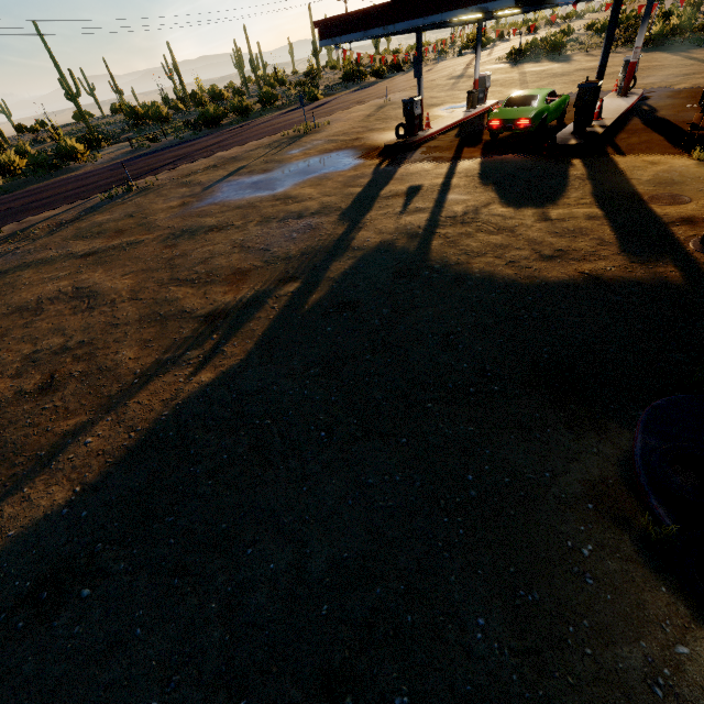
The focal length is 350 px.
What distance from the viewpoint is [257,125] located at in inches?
1077

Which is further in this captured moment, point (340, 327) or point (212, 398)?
point (340, 327)

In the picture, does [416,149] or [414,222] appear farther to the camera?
[416,149]

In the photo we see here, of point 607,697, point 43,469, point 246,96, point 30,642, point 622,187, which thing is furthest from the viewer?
point 246,96

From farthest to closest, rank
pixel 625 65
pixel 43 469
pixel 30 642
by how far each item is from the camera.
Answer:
pixel 625 65 > pixel 43 469 > pixel 30 642

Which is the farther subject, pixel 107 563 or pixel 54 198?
pixel 54 198

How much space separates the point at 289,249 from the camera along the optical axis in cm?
936

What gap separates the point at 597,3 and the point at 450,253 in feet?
69.0

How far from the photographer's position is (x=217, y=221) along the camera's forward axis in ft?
39.2

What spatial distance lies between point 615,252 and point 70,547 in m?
9.76

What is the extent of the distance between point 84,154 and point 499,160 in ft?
92.3

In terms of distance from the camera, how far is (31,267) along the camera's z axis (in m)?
11.1

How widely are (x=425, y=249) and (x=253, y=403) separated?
5.37 metres

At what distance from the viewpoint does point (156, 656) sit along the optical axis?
10.3 feet

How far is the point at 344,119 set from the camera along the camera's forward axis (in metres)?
24.0

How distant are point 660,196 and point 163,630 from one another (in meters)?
12.4

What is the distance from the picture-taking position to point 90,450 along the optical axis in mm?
5137

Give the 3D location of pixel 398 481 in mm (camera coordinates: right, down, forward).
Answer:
(535, 1480, 4031)

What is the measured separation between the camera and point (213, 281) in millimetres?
8695

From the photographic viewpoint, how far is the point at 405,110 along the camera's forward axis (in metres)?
16.3

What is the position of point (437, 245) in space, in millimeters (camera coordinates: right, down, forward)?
(2004, -2495, 8273)

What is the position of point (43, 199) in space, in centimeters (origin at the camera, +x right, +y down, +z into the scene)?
(-1568, -774, 1789)

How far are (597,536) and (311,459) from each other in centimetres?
307
